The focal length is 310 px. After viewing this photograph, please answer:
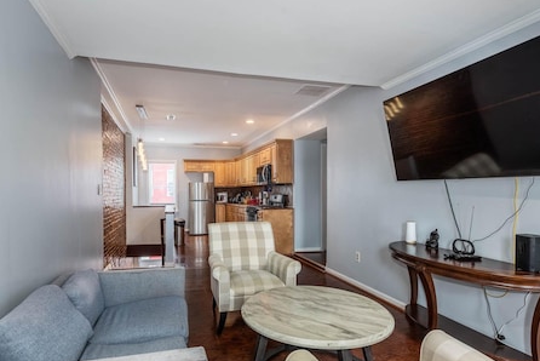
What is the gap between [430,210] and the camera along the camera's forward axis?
119 inches

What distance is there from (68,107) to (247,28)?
5.11ft

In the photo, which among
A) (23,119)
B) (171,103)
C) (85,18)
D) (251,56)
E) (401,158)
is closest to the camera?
(23,119)

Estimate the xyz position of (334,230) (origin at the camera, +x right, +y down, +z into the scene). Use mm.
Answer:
(917, 738, 4538)

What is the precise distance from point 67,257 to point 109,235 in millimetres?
2033

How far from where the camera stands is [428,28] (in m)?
2.34

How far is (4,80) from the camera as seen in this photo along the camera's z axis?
1.49m

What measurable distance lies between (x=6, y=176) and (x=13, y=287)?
23.0 inches

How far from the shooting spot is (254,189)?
8.11m

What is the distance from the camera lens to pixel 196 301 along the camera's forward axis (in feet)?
11.2

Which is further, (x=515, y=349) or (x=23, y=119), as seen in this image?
(x=515, y=349)

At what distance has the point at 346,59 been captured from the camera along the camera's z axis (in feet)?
9.23

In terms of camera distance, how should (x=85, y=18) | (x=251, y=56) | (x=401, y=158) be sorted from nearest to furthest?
1. (x=85, y=18)
2. (x=251, y=56)
3. (x=401, y=158)

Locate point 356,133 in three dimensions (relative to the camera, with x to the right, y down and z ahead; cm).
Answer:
(108, -58, 406)

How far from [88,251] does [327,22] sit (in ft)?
9.62

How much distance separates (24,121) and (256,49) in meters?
1.69

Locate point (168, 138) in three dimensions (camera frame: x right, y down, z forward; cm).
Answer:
(-258, -104, 778)

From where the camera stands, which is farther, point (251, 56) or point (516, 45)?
point (251, 56)

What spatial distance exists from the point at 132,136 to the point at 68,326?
19.6ft

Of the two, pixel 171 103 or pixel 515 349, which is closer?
pixel 515 349

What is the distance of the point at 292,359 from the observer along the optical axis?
115cm

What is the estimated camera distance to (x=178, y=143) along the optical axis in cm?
851

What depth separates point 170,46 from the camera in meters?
2.47
